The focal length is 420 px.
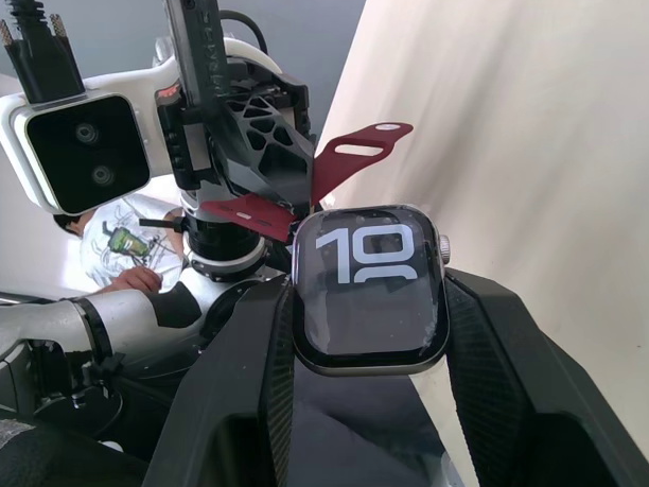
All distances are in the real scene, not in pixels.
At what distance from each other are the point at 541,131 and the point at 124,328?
0.282m

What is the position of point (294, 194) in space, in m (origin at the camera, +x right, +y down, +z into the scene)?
(-0.008, -0.014, 0.119)

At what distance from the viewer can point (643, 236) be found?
14.2cm

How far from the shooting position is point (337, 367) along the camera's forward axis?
0.275ft

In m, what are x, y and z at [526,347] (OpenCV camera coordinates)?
(0.031, 0.016, 0.065)

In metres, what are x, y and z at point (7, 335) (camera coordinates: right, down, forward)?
(-0.183, 0.053, 0.241)

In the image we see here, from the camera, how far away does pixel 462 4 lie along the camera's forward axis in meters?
0.309

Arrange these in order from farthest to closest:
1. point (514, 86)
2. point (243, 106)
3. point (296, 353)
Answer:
point (514, 86) → point (243, 106) → point (296, 353)

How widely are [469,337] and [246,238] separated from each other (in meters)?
0.251

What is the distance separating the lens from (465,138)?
0.264 metres

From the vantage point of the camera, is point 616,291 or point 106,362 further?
point 106,362

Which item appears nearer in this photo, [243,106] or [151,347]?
[243,106]

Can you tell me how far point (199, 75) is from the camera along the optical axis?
0.478ft

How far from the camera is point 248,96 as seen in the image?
154 mm

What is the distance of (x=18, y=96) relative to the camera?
0.146 metres

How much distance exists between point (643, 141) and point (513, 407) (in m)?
0.138

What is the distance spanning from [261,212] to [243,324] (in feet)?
0.199

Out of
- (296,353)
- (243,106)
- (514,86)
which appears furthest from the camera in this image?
(514,86)

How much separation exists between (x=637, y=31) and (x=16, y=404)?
34.7 cm

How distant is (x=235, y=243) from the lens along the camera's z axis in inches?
12.28

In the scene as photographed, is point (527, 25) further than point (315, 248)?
Yes

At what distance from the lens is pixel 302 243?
0.324ft

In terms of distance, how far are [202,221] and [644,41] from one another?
0.258 metres
